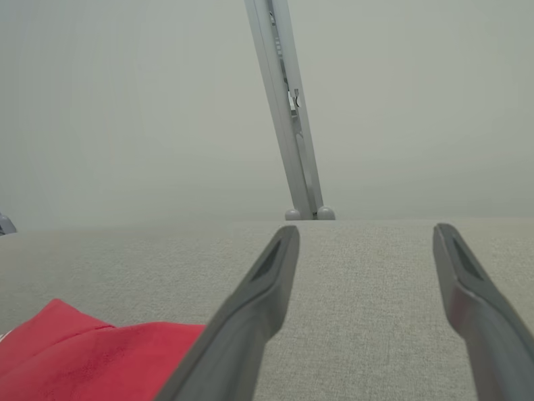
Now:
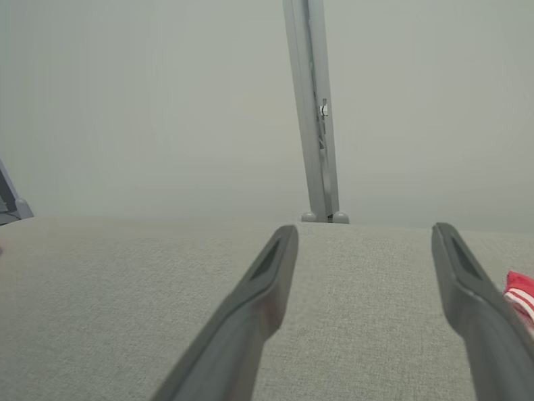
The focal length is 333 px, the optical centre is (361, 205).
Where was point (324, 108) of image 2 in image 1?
[297, 99]
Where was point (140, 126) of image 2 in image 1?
[111, 132]
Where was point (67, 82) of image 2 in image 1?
[33, 92]
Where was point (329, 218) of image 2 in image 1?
[314, 214]
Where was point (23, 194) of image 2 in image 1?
[5, 210]
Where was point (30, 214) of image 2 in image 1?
[13, 230]
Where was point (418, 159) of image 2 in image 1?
[399, 146]
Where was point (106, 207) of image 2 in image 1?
[88, 218]
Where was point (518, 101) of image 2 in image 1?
[500, 76]
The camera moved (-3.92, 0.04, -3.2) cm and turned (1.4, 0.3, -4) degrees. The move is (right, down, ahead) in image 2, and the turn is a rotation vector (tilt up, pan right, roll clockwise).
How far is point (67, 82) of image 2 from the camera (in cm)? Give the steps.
In image 1: (33, 92)
Lens distortion: too large to triangulate
Depth ≈ 78.1 cm
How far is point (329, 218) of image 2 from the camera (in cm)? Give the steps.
In image 1: (314, 214)
Lens distortion: small
Corrected for the turn = (314, 214) rotated by (-1.4, -0.3, 4) degrees = (311, 219)
Disparity in x = 311 - 329 = -18 px
Pixels from centre = 311 - 361 = -50 px
Depth = (focal length × move right - pixels from centre × move ahead) / disparity = (333 × (-3.92) - (-50) × (-3.2)) / (-18) = (-1305.36 - 160) / (-18) = -1465.36 / (-18) = 81.4 cm
